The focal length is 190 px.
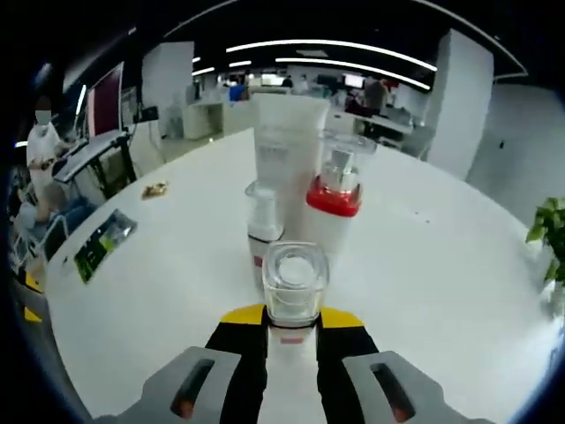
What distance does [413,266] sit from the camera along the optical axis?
0.791 ft

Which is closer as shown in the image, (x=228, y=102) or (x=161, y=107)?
(x=228, y=102)

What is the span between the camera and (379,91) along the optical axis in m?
2.753

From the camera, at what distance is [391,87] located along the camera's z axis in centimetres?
331.6

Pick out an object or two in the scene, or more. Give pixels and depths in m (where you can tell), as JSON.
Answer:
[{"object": "small white pump bottle", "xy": [262, 221], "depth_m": 0.143}, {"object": "red-collared pump bottle", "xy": [329, 216], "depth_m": 0.122}, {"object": "tall white tube", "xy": [287, 141], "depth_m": 0.126}, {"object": "white table", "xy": [441, 265], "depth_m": 0.243}, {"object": "potted plant", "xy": [549, 238]}, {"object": "clear square cap", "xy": [296, 281]}]

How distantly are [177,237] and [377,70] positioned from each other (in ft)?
17.095

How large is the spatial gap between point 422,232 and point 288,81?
4.776m

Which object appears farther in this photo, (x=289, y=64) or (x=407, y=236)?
(x=289, y=64)

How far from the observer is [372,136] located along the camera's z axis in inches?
84.59

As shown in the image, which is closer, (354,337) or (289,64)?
(354,337)

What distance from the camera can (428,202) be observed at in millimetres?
405

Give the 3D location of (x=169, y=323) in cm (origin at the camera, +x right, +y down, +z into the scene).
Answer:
(-13.7, 11.3, 14.8)

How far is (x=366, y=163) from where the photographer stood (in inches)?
21.38

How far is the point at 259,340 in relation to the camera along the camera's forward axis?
67 mm

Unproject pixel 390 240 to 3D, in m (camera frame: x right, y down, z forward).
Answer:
(0.160, 0.033, 0.282)

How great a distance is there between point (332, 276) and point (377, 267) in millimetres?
70

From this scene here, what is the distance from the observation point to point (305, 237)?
143mm

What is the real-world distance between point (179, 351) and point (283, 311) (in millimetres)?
150
